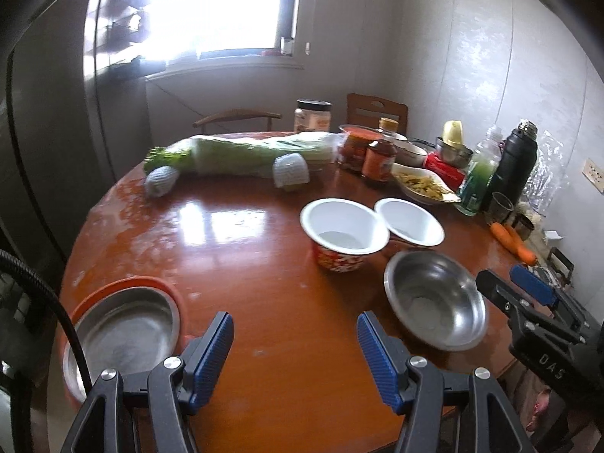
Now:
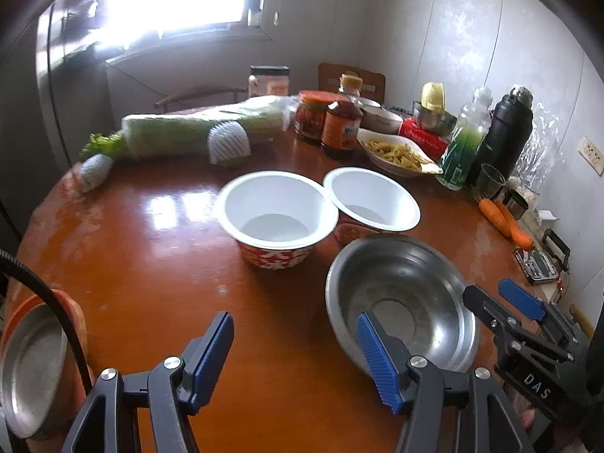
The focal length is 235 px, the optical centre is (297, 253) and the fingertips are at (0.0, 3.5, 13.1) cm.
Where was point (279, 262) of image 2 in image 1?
[347, 265]
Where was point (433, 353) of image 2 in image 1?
[455, 335]
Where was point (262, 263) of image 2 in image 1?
[334, 266]
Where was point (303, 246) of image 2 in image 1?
[367, 254]
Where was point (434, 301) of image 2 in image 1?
[454, 298]
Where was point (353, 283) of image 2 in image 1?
[398, 282]
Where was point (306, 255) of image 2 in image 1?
[363, 262]
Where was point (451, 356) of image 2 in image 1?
[467, 338]
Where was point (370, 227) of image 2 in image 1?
[409, 242]
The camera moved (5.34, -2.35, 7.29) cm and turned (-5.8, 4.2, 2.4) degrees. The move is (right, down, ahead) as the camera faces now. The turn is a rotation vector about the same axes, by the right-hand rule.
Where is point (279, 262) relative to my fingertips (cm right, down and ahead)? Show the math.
Same point in image 1: (347, 265)
Lens distortion: small
Corrected for the turn = (347, 265) rotated by (5.8, -4.2, -2.4) degrees = (329, 239)
Shift in x = 329 - 279 = 50 px
Pixels from centre = 329 - 297 = 32 px
Depth = (focal length * move right - pixels from centre * move ahead) / shift = (235 * 5.34 - 32 * 7.29) / 50 = (1254.9 - 233.28) / 50 = 1021.62 / 50 = 20.4 cm
Right of the camera = (x - centre x) * depth / focal length = (279 - 297) * 20.4 / 235 = -1.6 cm
Down from the camera = (y - centre y) * depth / focal length = (262 - 253) * 20.4 / 235 = 0.8 cm
Offset = (right, down, depth) - fingertips = (-1.6, 0.8, 20.4) - (0.0, 3.5, 13.1) = (-1.6, -2.7, 7.3) cm
Is that point where the fingertips would close? no
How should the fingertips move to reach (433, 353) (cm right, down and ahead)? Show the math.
Same point in image 1: (455, 335)
Lens distortion: significant, but it mostly cancels in the depth
Corrected for the turn = (455, 335) rotated by (5.8, -4.2, -2.4) degrees = (430, 300)
Shift in y = 300 - 353 = -53 px
Pixels from centre = 300 - 253 = 47 px
Depth = (focal length * move down - pixels from centre * move ahead) / shift = (235 * (-2.35) - 47 * 7.29) / (-53) = (-552.25 - 342.63) / (-53) = -894.88 / (-53) = 16.9 cm
Right of the camera ~ 12.0 cm
Down from the camera ~ 8.8 cm
Offset = (right, down, depth) - fingertips = (12.0, 8.8, 16.9) - (0.0, 3.5, 13.1) = (12.0, 5.3, 3.8) cm
Is that point where the fingertips would close? no
